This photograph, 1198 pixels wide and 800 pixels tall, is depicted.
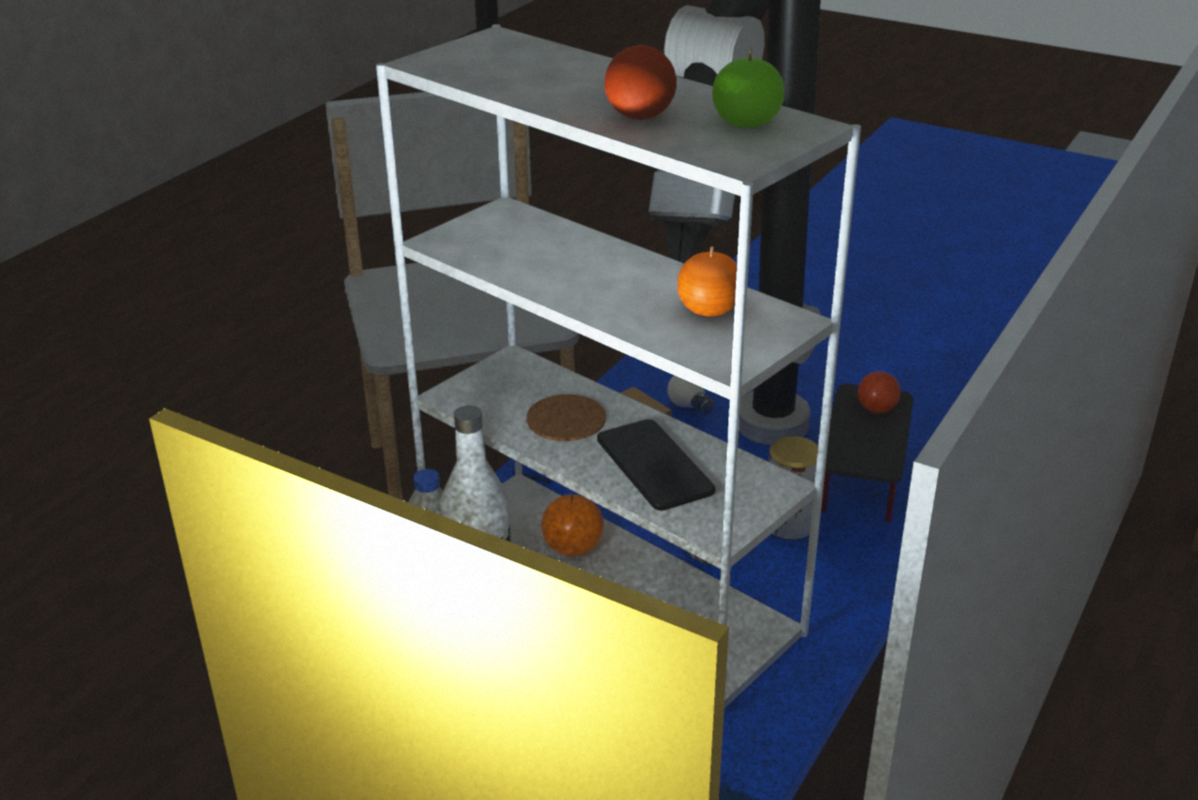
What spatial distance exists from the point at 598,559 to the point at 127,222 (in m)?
3.067

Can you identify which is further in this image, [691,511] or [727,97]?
[691,511]

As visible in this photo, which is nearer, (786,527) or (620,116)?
(620,116)

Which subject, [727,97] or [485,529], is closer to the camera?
[727,97]

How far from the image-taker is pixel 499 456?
3.133m

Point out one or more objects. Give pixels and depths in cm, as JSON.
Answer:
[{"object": "ball", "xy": [879, 392], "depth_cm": 176.7}]

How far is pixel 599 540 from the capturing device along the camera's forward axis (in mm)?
1690

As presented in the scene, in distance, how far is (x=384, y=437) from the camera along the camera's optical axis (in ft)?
8.879

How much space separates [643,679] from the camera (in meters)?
1.061

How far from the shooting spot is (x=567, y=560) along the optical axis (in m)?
1.658

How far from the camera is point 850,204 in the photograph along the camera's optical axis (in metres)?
1.257

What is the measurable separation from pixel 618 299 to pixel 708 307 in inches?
4.25

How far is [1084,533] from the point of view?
2237 millimetres

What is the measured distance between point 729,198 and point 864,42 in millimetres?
4472

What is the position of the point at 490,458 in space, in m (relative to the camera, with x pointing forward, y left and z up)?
(3.127, 0.255, -0.138)

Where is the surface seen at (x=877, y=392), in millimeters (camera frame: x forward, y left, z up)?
(1767, -371, 11)

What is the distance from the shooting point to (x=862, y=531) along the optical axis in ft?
5.649

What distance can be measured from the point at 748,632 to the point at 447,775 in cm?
42.5
